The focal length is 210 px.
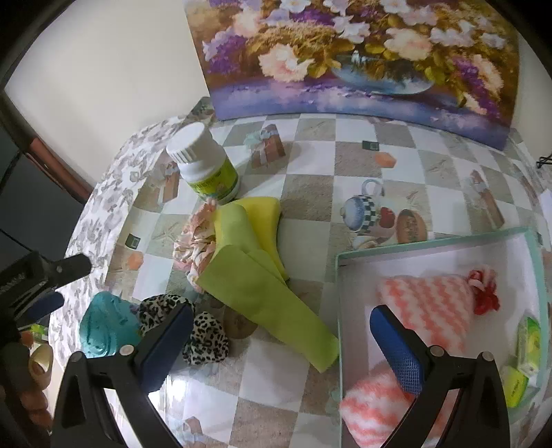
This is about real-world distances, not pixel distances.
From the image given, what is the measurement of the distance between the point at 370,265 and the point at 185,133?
236 millimetres

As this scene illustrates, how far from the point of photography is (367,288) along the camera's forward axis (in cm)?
18.7

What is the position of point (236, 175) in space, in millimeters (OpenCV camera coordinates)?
(-55, -86, 258)

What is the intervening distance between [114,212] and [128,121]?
0.399 metres

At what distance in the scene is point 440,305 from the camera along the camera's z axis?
13.9 centimetres

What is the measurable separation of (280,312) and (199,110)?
0.441 m

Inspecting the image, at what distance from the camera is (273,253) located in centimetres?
20.0

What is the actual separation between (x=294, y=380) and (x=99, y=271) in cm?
36.8

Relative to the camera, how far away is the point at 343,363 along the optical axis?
0.156 metres

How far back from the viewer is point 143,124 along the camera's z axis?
1.602 feet

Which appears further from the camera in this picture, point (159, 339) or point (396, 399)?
point (396, 399)

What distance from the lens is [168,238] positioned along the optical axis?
26.6 cm

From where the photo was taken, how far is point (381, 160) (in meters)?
0.245

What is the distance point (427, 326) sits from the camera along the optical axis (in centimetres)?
11.6

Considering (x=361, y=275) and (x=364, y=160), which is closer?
(x=361, y=275)

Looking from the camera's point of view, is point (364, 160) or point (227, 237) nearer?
point (227, 237)

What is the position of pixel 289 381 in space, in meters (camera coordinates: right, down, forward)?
(0.009, 0.130, 0.169)

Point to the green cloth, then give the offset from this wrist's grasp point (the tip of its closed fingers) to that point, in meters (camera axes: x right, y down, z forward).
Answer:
[262, 293], offset (-0.016, 0.007, 0.052)
